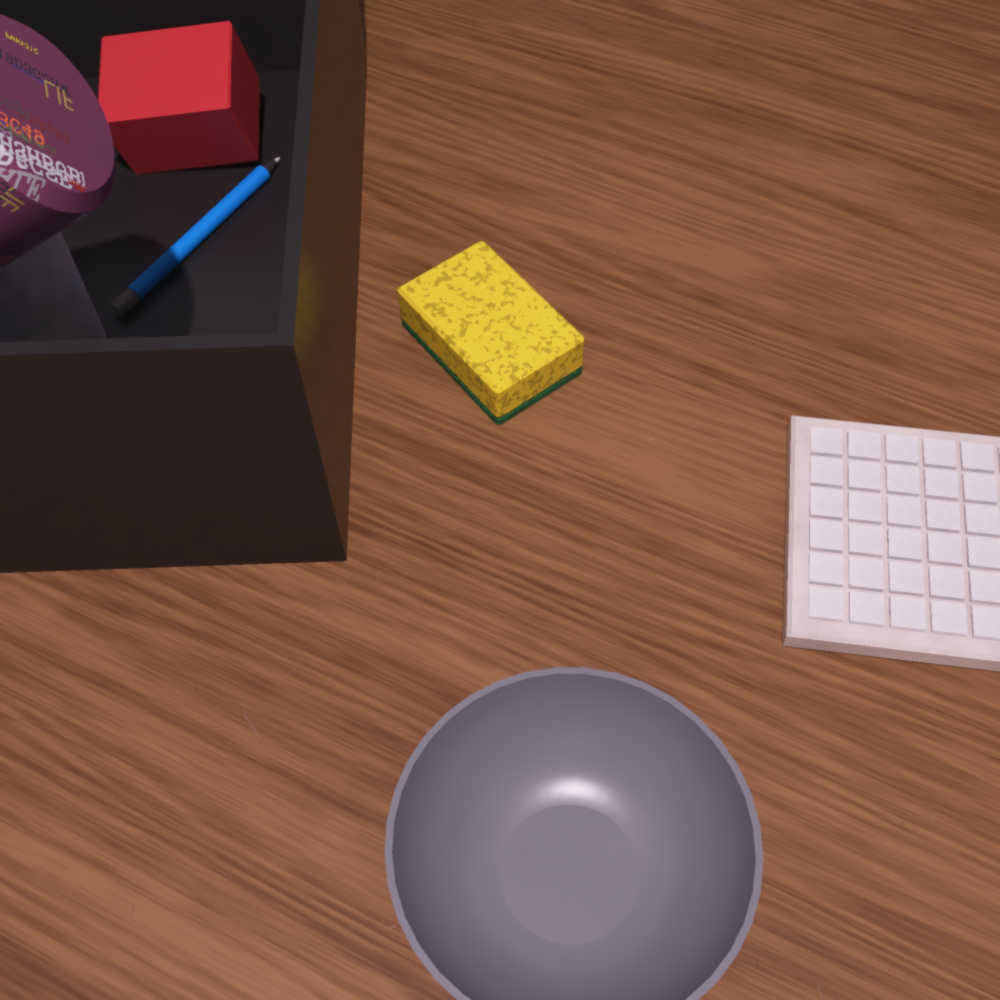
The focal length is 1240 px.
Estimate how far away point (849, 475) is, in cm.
62.7
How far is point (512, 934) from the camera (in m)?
0.522
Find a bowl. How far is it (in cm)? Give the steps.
Pixel: (573, 844)
Opposite edges: (386, 833), (760, 833)
Size in pixels = 760 - 386 = 374 px
Actual size ~ 15.0 cm
Depth = focal length * actual size / size in pixels = 1240 * 15.0 / 374 = 49.7 cm
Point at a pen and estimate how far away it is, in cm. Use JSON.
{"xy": [192, 239], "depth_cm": 73.0}
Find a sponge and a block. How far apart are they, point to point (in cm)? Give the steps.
Sponge: pixel (491, 331), depth ~ 66.3 cm
Block: pixel (180, 97), depth ~ 71.8 cm
Gap in the image plane ~ 23.0 cm
Depth gap = 71.8 - 66.3 = 5.5 cm
Straight-line distance = sqrt(gap in the image plane**2 + depth gap**2) = sqrt(23.0**2 + 5.5**2) = 23.6 cm
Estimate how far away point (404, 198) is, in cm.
76.1
